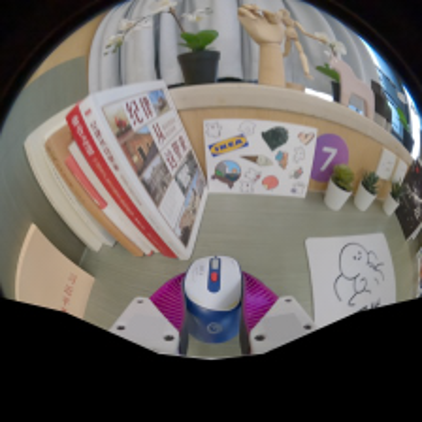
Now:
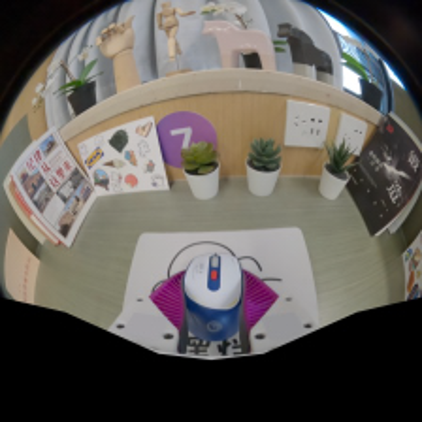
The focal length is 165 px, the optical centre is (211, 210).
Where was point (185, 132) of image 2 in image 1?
[332, 152]
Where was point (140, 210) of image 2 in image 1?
[287, 215]
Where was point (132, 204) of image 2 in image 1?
[274, 208]
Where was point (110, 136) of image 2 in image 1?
[266, 128]
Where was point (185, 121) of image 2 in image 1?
[335, 144]
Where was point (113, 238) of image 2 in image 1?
[272, 245]
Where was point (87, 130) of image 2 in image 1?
[230, 109]
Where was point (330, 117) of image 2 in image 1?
[395, 161]
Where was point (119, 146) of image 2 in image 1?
[274, 143]
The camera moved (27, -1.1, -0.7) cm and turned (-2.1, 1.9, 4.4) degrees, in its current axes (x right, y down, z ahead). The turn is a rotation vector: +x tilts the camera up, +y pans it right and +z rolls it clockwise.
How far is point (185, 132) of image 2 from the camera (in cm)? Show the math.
In image 1: (332, 152)
Lens distortion: too large to triangulate
Depth: about 25.9 cm
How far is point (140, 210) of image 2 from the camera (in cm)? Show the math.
In image 1: (287, 215)
Lens distortion: too large to triangulate
Depth: about 29.8 cm
